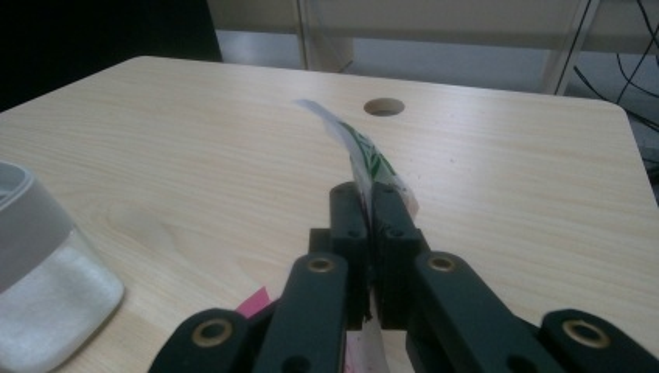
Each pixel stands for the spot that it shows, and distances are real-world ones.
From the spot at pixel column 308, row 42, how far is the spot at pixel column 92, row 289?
1.824 m
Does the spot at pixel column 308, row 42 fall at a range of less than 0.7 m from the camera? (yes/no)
no
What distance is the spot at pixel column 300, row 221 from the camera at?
0.281 m
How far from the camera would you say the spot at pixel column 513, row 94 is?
0.427 m
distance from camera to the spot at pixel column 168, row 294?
0.237 m
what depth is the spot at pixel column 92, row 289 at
0.216 m
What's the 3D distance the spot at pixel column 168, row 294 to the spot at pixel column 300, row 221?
0.110 m
